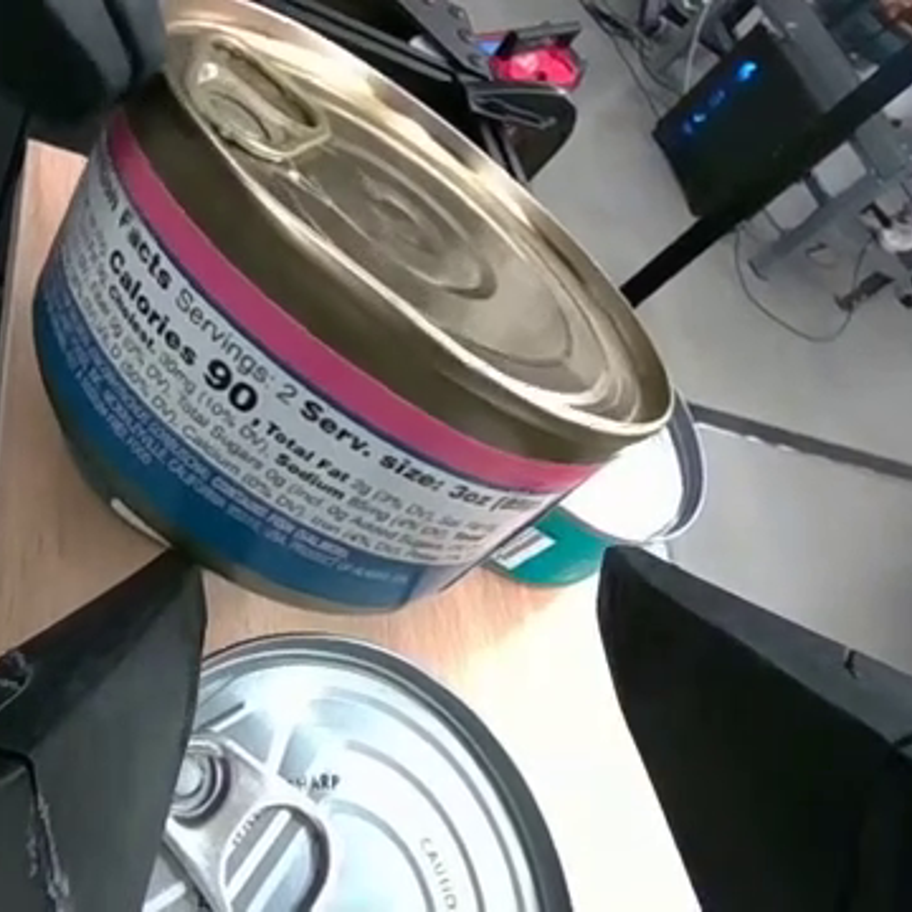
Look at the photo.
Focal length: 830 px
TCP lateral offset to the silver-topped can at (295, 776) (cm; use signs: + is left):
1.8
